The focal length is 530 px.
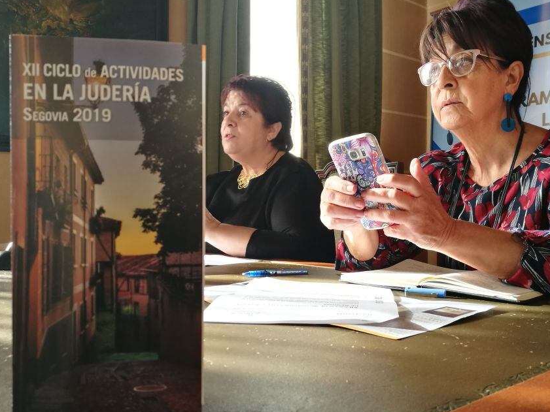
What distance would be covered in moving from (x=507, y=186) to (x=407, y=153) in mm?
3148

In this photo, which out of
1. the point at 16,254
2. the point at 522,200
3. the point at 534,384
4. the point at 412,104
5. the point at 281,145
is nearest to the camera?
the point at 16,254

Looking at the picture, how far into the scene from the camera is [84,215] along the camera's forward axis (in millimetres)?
311

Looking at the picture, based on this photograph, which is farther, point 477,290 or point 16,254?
point 477,290

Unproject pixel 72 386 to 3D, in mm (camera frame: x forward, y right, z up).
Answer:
(313, -116, -104)

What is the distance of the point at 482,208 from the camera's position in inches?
50.3

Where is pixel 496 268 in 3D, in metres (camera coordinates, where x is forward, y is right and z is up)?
(0.93, 0.39, -0.11)

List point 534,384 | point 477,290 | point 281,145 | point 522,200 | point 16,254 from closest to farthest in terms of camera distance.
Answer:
1. point 16,254
2. point 534,384
3. point 477,290
4. point 522,200
5. point 281,145

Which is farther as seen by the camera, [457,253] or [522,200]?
[522,200]

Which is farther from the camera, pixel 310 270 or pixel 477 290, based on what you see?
pixel 310 270

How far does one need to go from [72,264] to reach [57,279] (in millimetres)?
12

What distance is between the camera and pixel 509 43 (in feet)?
4.33

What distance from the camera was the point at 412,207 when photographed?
0.87 meters

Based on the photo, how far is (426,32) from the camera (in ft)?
4.52

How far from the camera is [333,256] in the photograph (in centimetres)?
184

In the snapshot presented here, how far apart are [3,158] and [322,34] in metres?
2.14

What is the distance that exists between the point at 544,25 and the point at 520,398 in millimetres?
3796

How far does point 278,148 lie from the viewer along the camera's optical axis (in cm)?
229

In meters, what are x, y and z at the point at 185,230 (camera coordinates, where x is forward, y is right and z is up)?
(0.32, -0.05, -0.01)

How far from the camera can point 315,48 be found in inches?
143

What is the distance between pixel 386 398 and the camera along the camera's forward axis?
0.39 m

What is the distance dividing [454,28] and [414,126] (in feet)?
10.3

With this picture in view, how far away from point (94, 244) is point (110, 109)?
8 cm
